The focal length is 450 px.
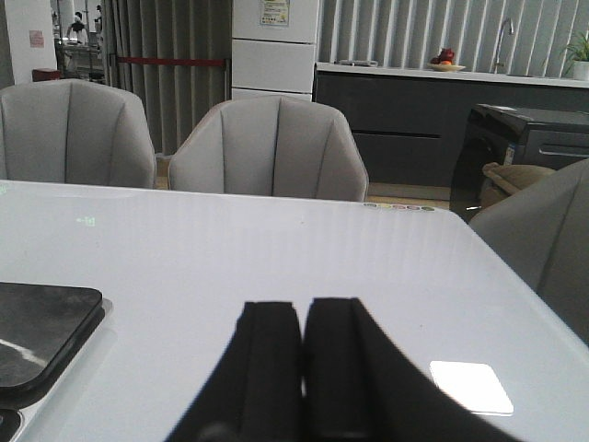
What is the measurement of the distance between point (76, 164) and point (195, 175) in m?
0.32

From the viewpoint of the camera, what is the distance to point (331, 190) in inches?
42.64

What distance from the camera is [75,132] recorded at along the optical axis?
3.760 feet

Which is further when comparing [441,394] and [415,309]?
[415,309]

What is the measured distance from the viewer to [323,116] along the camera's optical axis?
1129 mm

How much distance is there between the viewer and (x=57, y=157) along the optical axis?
1.15 metres

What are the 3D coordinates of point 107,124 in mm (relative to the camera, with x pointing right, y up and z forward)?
(-454, 210, 1122)

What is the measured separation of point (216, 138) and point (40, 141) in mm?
437

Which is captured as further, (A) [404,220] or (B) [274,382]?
(A) [404,220]

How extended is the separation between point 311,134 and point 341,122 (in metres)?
0.08

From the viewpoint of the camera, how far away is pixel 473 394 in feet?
1.31

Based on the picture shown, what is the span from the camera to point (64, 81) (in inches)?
46.08

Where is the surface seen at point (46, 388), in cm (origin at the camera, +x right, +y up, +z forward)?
(-17.9, -13.0, 33.4)

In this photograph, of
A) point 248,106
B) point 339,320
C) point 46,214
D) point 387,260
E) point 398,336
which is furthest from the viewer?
point 248,106

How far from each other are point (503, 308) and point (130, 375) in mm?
418

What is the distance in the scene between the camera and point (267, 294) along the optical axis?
0.54m

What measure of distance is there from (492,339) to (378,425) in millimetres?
463

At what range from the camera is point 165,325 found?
0.46 m

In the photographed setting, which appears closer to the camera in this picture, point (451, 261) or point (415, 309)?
point (415, 309)

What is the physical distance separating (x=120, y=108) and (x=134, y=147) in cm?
12.6

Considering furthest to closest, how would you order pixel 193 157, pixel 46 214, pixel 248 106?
1. pixel 248 106
2. pixel 193 157
3. pixel 46 214

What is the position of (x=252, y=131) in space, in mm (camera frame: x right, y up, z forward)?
(-100, 202, 1155)

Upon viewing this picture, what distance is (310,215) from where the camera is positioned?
802 mm
